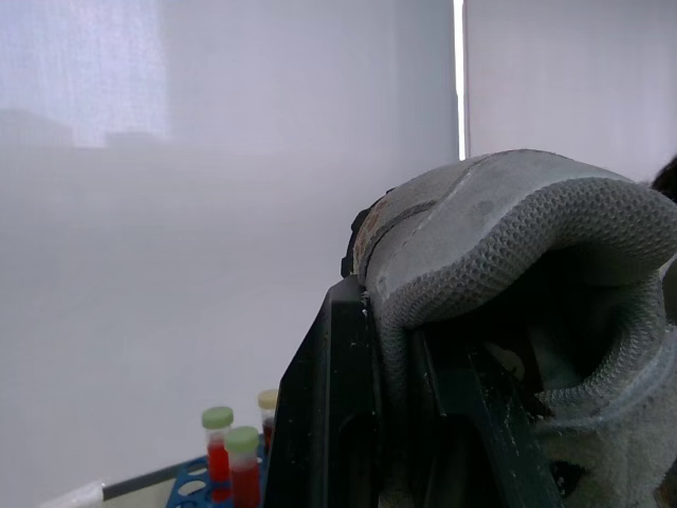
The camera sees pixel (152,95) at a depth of 68 cm.
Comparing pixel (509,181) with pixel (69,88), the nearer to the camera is pixel (509,181).
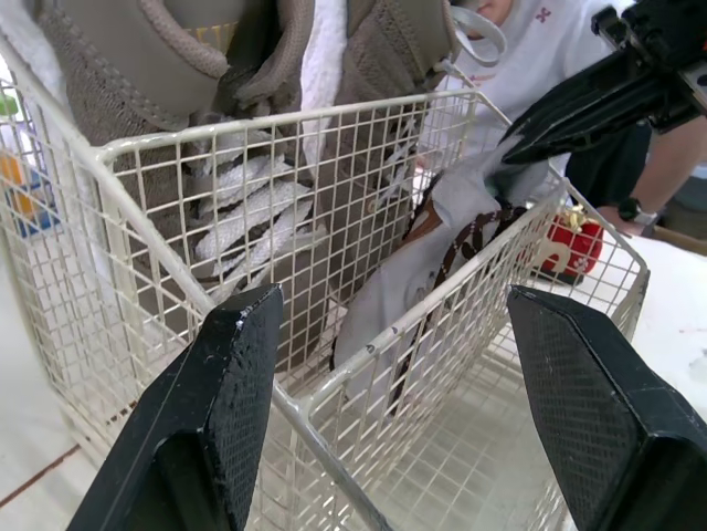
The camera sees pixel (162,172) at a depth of 14 cm.
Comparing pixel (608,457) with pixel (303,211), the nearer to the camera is pixel (608,457).
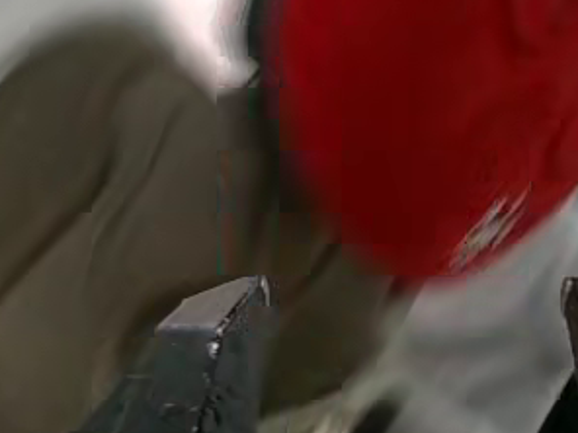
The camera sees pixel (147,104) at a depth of 17 cm.
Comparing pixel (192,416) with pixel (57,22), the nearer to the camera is pixel (192,416).
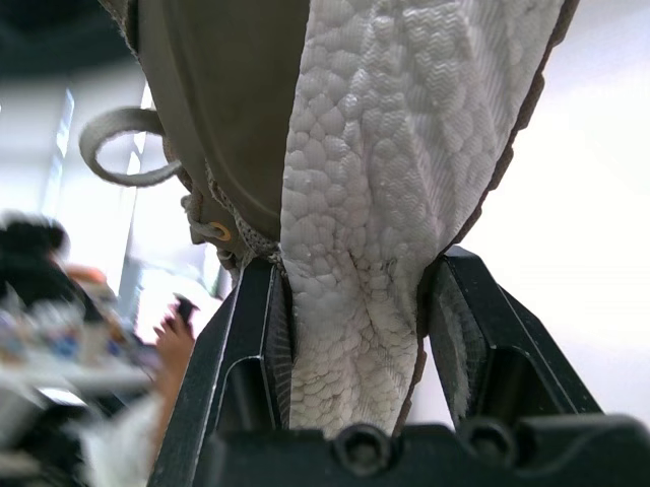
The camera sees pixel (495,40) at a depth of 6 cm.
